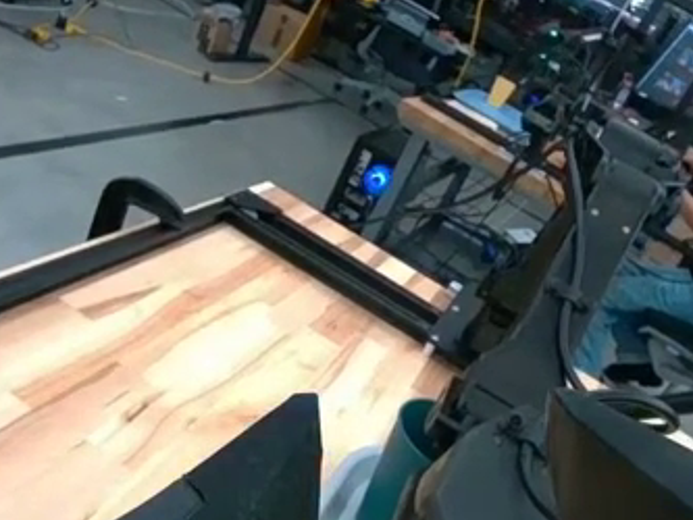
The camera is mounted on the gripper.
measured depth of the spot at column 144, row 494 (metres): 0.47
measured depth of the spot at column 510, row 302 (metres): 0.76
measured depth of the spot at column 142, row 17 (metres): 4.89
measured depth of the spot at column 481, row 240 (metres): 3.16
measured depth of the spot at column 217, row 105 (metres): 3.98
measured depth of the spot at column 433, row 21 (metres): 3.95
depth of the spot at column 648, row 140 (metres): 0.52
